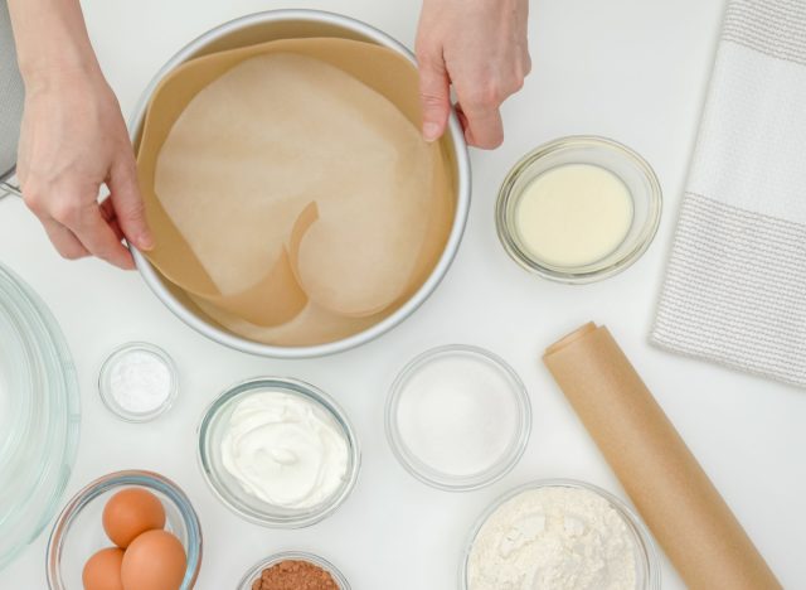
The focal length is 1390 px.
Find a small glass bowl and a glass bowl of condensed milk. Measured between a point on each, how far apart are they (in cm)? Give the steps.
Small glass bowl: at (234, 488), depth: about 98.7 cm
Glass bowl of condensed milk: at (578, 209), depth: about 98.9 cm
Gap in the image plane: about 31.5 cm
Depth gap = 98.9 - 98.7 = 0.2 cm
Total distance = sqrt(gap in the image plane^2 + depth gap^2) = sqrt(31.5^2 + 0.2^2) = 31.5 cm
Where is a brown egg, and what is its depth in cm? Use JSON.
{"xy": [131, 514], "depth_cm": 96.0}
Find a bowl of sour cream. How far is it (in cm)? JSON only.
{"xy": [278, 451], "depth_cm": 98.1}
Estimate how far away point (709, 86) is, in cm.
98.6
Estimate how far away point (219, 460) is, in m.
0.988
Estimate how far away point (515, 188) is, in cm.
98.3
